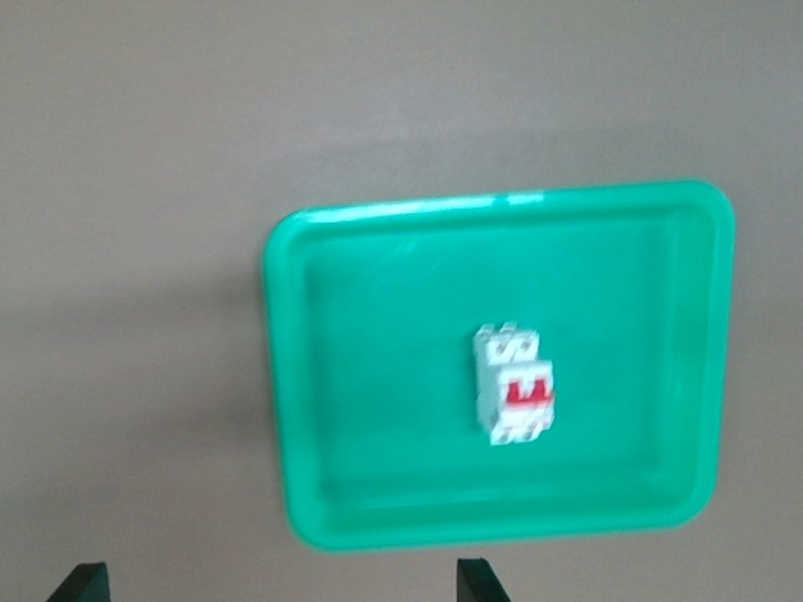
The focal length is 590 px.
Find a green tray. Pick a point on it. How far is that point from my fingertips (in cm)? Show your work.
Where the fingertips would meet: at (283, 570), depth ≈ 16.4 cm
Green tray: at (381, 291), depth ≈ 44.6 cm
Forward = object depth - fingertip depth = 44.6 - 16.4 = 28.2 cm
Right of the fingertips ≈ 5.6 cm
Down from the fingertips ≈ -10.8 cm
Straight-line distance = sqrt(forward^2 + right^2 + down^2) = sqrt(28.2^2 + 5.6^2 + (-10.8)^2) = 30.7 cm
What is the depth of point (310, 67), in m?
0.410
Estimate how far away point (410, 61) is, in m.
0.409
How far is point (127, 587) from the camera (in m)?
0.502
